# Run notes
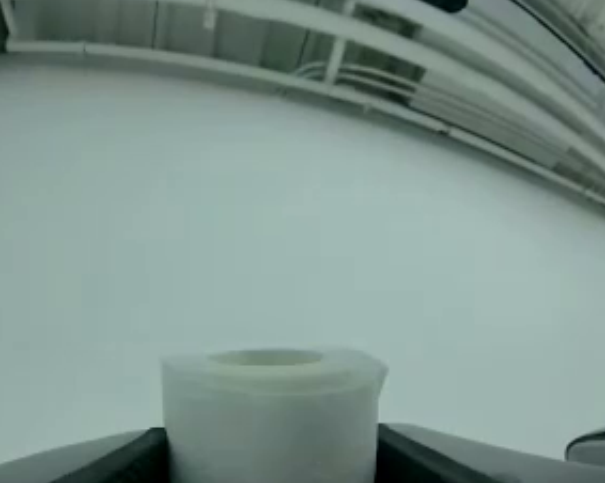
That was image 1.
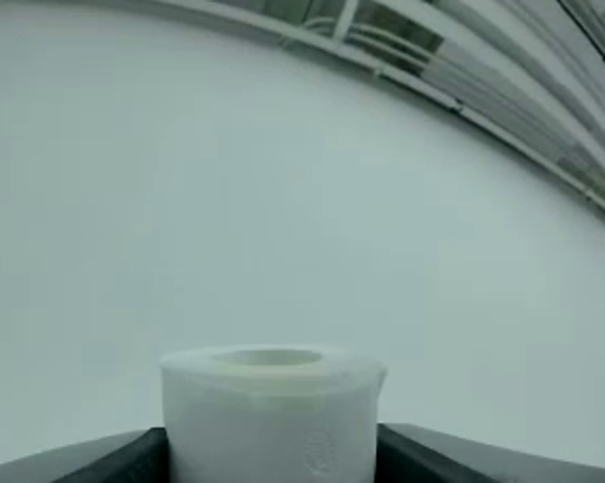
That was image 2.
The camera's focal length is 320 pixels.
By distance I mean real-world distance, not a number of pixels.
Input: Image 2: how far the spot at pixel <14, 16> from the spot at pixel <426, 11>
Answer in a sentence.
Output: The direct distance between the spot at pixel <14, 16> and the spot at pixel <426, 11> works out to 1.36 m.
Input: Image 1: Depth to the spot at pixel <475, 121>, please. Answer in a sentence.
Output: The spot at pixel <475, 121> has a depth from the camera of 1.51 m.
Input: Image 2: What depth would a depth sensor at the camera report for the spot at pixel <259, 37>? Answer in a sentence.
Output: The camera is separated from the spot at pixel <259, 37> by 1.06 m.
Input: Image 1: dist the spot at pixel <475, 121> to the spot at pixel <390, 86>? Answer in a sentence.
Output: The direct distance between the spot at pixel <475, 121> and the spot at pixel <390, 86> works out to 0.51 m.
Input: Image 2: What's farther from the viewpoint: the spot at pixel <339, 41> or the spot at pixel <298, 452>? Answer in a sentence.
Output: For the spot at pixel <339, 41> versus the spot at pixel <298, 452>, the deeper object is the spot at pixel <339, 41>.
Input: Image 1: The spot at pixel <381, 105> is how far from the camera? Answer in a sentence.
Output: Along the camera's viewing axis, the spot at pixel <381, 105> is 1.30 m out.
